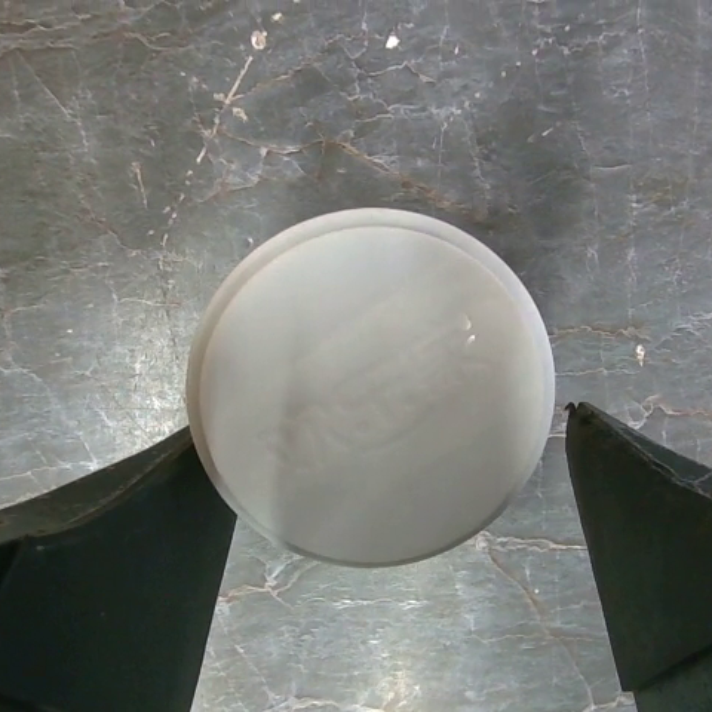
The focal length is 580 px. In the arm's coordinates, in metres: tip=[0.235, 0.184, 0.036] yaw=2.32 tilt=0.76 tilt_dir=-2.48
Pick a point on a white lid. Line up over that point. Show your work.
White lid: pixel (373, 377)
Going straight down, the gripper lands at: (406, 423)
Gap right in the image ≈ -0.010 m
Gap up in the image ≈ 0.020 m
Image right, in the arm's axes = (cos(yaw), sin(yaw)) = (cos(2.32), sin(2.32)) = (-0.681, 0.732)
Image up, in the arm's axes = (-sin(yaw), cos(yaw)) = (-0.732, -0.681)
Move = gap right · image right + gap up · image up = -0.010 · (-0.681, 0.732) + 0.020 · (-0.732, -0.681) = (-0.008, -0.021) m
Goal = tip + move = (0.235, 0.184) + (-0.008, -0.021) = (0.227, 0.163) m
Distance to move = √((-0.008)² + (-0.021)²) = 0.022 m
Lined up before moving (within 0.02 m)? 0.022 ≥ 0.02, so no
